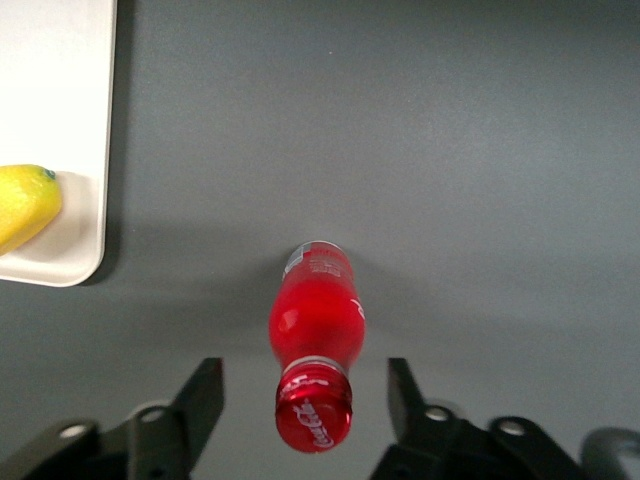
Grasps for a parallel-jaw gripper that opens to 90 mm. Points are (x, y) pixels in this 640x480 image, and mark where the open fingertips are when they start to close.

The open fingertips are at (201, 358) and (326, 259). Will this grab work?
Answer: No

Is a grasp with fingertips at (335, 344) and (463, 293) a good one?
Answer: No

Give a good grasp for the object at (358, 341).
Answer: [[255, 402], [376, 348]]

